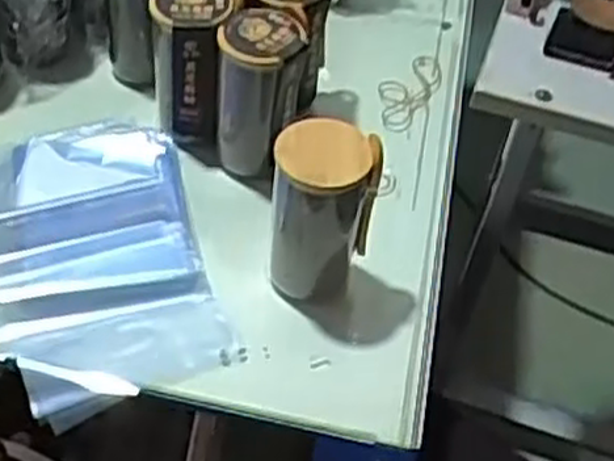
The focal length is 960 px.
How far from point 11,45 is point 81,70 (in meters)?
0.077

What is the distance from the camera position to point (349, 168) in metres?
0.647

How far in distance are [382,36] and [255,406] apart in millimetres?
484

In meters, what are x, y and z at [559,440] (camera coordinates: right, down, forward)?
(0.338, 0.282, 1.327)

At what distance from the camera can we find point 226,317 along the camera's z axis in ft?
2.343

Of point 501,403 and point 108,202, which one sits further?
point 501,403

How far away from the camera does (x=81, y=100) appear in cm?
90.0

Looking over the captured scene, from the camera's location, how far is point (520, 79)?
2.267 feet

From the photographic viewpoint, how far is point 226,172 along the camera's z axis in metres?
0.822

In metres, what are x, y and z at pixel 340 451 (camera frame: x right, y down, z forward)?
(0.023, 0.157, 0.690)

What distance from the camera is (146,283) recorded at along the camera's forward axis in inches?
28.92

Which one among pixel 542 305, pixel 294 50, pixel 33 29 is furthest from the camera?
pixel 542 305

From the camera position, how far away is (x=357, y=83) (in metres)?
1.045

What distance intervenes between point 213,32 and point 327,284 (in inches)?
8.63

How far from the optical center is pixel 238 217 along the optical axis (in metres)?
0.784

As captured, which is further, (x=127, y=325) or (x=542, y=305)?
(x=542, y=305)

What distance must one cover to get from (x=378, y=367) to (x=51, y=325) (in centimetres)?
24.1

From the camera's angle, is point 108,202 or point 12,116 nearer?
point 108,202

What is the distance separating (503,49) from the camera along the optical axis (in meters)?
0.719

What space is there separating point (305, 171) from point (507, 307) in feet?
3.273

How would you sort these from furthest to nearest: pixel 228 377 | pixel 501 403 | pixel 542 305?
pixel 542 305 → pixel 501 403 → pixel 228 377

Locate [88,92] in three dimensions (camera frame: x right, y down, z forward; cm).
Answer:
(-20.8, -13.1, 90.2)

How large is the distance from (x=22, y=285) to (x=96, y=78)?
0.879ft
